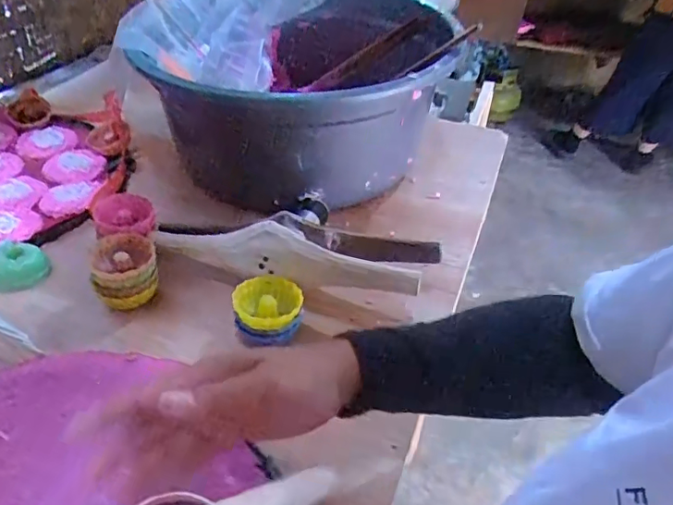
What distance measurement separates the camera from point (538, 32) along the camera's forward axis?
7.738 feet

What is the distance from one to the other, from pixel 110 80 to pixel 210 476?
659mm

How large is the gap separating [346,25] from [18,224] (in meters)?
0.516

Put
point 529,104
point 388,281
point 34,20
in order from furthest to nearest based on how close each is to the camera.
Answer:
point 529,104 > point 34,20 > point 388,281

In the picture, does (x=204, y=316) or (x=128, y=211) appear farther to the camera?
(x=128, y=211)

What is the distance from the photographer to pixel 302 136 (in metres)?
0.560

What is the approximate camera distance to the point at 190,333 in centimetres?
49.6

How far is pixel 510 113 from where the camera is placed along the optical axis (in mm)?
2384

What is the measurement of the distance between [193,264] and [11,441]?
0.224 meters

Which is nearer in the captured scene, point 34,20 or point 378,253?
point 378,253

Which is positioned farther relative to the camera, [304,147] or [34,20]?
[34,20]

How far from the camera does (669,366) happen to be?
250 mm

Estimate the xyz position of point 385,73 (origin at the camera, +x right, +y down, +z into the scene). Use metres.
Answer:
(0.075, -0.279, 0.840)

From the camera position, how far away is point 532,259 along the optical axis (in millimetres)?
1927

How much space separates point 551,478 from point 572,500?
0.018m

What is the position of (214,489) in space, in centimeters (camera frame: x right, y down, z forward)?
(-8.6, 16.7, 37.1)

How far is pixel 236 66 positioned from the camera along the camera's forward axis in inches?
29.05

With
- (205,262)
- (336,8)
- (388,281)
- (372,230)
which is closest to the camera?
(388,281)

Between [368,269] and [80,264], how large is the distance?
0.318 metres

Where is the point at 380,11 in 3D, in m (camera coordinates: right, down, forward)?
(0.058, -0.325, 0.727)

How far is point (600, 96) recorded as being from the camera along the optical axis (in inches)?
98.71

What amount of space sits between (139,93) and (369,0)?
37.1 centimetres

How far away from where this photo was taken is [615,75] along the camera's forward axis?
2.512 metres
